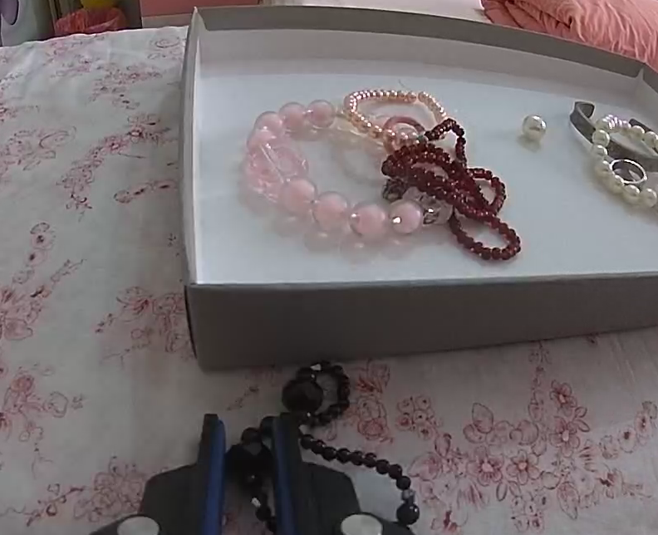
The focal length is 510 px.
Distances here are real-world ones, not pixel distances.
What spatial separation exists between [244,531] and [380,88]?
0.747 feet

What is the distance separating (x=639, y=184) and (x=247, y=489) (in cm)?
23.6

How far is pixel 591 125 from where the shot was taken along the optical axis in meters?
0.249

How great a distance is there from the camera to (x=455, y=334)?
14.3 centimetres

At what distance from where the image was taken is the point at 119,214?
0.584ft

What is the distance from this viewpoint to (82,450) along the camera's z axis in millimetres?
115

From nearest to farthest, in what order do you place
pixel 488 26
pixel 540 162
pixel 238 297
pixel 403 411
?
pixel 238 297
pixel 403 411
pixel 540 162
pixel 488 26

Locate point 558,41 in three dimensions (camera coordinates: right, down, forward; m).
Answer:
(0.161, -0.154, 0.301)

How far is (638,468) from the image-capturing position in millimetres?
131

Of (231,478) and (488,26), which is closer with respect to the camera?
(231,478)

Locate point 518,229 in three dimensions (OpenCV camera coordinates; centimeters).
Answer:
(7.7, -1.6, 19.7)

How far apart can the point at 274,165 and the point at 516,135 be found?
137 mm

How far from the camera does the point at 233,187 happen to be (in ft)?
0.627

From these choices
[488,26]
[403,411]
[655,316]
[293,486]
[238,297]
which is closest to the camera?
[293,486]

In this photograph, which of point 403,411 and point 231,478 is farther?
point 403,411

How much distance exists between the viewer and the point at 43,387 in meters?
0.125

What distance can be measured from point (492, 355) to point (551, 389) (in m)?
0.022

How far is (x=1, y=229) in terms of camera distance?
167mm

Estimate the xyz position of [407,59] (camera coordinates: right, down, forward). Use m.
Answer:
(0.050, -0.125, 0.288)

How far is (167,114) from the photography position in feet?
0.757

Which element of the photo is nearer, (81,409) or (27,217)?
(81,409)

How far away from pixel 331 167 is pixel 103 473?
0.144 meters

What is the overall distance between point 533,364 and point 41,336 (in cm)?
15.4
